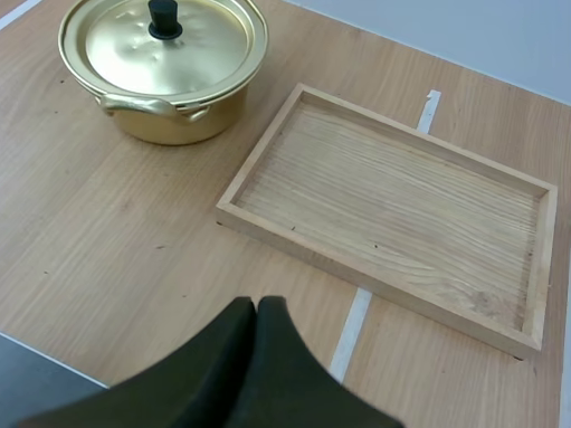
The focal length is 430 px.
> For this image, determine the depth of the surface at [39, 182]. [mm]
366 millimeters
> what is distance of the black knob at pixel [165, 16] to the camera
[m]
0.339 meters
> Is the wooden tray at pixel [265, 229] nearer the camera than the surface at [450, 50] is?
yes
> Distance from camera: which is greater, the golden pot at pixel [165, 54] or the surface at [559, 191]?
the surface at [559, 191]
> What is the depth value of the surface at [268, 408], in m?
0.060 meters
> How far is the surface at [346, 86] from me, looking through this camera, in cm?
45.3 centimeters
